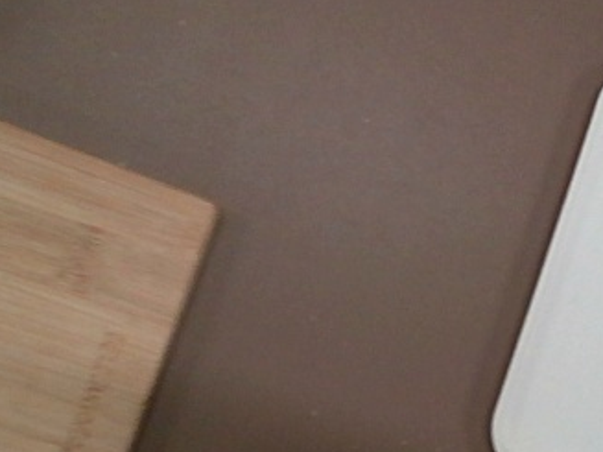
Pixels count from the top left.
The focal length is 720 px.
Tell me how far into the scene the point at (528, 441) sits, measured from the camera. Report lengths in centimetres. 40
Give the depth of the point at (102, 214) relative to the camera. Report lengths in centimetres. 40
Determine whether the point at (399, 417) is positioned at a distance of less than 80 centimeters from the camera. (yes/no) yes
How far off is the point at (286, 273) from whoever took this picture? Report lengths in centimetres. 41
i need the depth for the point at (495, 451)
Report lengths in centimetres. 41
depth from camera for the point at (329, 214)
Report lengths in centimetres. 42
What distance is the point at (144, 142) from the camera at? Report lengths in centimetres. 42
